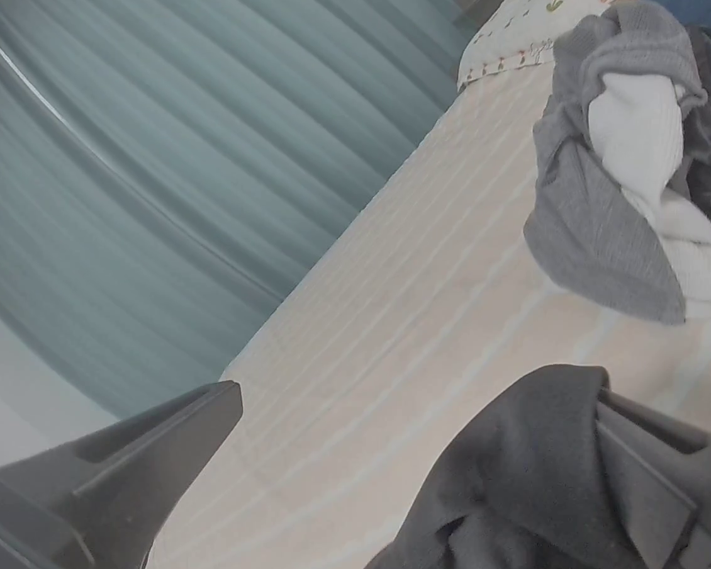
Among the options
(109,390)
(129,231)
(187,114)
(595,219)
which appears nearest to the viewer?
(595,219)

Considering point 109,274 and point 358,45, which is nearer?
point 358,45

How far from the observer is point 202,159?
4.377 ft

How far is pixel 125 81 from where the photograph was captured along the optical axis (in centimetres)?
113.9

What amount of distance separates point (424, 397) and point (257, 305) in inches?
56.53

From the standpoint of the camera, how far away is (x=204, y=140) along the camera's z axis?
1294mm

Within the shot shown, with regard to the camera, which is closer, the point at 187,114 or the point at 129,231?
the point at 187,114

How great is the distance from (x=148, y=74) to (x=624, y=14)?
5.512 feet

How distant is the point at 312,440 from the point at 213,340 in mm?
1483

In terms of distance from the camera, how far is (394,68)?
3.923ft

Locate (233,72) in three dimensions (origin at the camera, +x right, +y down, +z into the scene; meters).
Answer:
(-0.545, -0.879, 1.164)

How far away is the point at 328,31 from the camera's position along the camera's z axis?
1110mm

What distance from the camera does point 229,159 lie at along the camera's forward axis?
1.342 m

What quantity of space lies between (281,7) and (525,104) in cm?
117.7

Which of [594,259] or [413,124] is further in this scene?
[413,124]

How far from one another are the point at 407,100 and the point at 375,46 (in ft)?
0.907

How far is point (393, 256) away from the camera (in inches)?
25.15

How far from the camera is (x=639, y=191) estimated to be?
0.484 feet

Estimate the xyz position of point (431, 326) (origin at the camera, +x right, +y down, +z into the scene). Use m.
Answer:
(0.094, 0.054, 0.404)

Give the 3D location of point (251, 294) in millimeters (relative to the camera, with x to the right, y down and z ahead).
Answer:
(-522, 58, 1627)

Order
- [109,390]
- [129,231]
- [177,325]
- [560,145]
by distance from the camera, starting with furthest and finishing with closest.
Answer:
1. [109,390]
2. [177,325]
3. [129,231]
4. [560,145]

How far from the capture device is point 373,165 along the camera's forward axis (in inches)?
54.33

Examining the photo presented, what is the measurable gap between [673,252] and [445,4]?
60.57 inches
